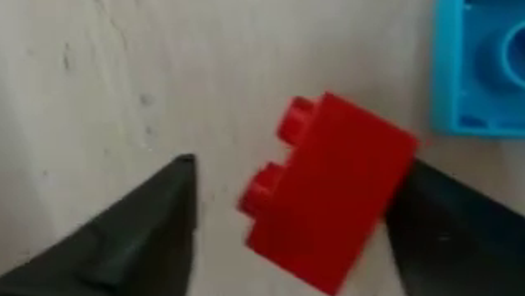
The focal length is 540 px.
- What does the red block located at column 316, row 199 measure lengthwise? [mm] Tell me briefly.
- It comes to about 30 mm.
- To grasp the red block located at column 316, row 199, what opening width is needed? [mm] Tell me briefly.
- roughly 18 mm
